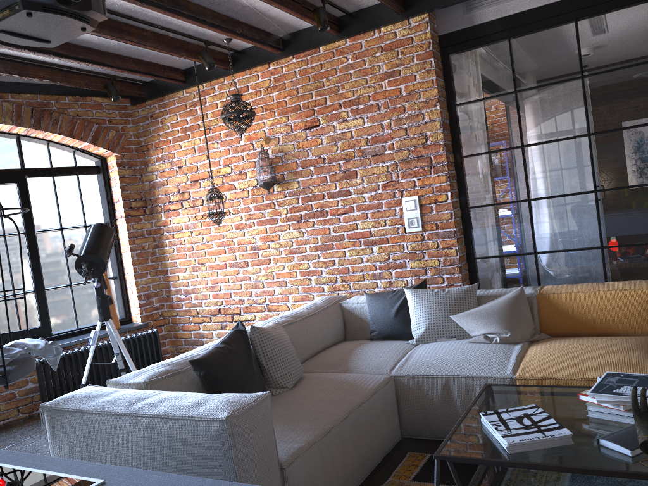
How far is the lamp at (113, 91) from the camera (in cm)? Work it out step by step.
Endpoints: (109, 76), (120, 99)
True span: about 21.5 cm
Span in pixels = sqrt((120 - 109)^2 + (99 - 76)^2) = 25 px
Focal length: about 560 px
Distance from the camera = focal length * true span / span in pixels = 560 * 21.5 / 25 = 481.6 cm
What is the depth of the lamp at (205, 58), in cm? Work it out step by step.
Endpoints: (201, 49), (210, 70)
True span: about 17.1 cm
Span in pixels = sqrt((210 - 201)^2 + (70 - 49)^2) = 23 px
Distance from the camera = focal length * true span / span in pixels = 560 * 17.1 / 23 = 416.3 cm
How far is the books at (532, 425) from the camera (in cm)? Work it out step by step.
Endpoints: (480, 412), (572, 443)
True span: about 34.8 cm
Span in pixels = sqrt((572 - 480)^2 + (443 - 412)^2) = 97 px
Distance from the camera = focal length * true span / span in pixels = 560 * 34.8 / 97 = 200.9 cm
